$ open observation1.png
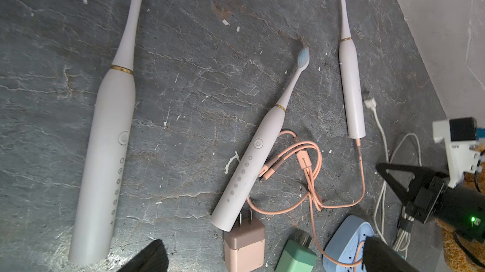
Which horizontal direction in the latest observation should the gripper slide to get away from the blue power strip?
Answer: left
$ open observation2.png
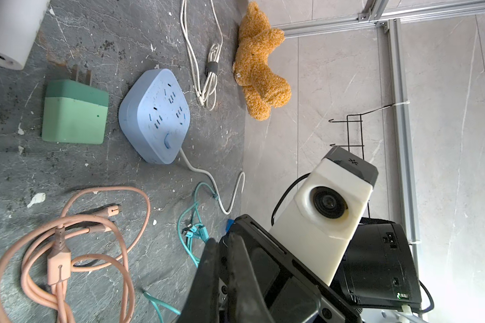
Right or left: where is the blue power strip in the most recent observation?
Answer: left
